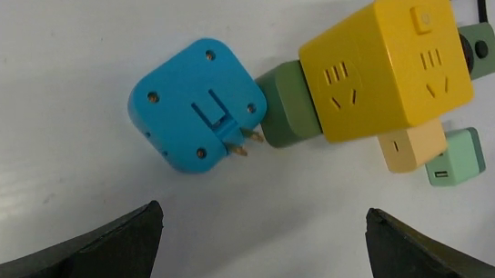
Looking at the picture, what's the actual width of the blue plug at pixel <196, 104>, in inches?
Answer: Close to 2.6 in.
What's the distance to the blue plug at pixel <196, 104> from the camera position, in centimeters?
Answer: Somewhere near 18.4 cm.
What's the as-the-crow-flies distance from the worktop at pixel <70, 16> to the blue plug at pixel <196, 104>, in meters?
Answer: Just about 0.073 m.
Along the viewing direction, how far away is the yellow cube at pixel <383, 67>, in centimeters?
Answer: I'd say 15.8 cm.
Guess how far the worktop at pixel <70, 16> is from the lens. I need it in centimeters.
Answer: 17.1 cm or so.
